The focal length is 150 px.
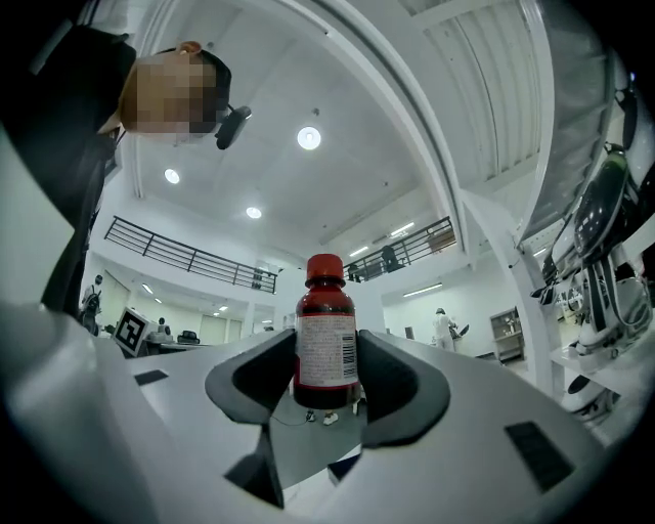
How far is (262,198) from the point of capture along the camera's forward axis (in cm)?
546.9

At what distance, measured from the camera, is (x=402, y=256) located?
4.713 m

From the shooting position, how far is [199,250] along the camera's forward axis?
4.206m

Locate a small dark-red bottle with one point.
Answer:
(328,339)

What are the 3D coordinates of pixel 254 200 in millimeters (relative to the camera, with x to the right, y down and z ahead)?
(-2912, -2265, 5484)

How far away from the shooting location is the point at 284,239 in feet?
24.308

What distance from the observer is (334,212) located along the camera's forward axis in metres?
6.379

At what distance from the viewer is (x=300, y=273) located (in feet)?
15.882

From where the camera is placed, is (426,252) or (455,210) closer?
(455,210)

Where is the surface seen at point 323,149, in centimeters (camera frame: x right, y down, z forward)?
(-15.8, -328.7, 413.9)

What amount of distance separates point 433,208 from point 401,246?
137.17 inches

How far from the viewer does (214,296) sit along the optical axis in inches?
164.21

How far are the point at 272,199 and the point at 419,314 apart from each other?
659.3 centimetres

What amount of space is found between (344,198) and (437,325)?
5261mm

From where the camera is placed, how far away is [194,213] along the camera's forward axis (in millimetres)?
4923

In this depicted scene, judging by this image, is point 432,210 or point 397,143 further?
point 432,210

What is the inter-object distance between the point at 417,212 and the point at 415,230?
1.000 meters

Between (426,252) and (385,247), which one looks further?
(385,247)
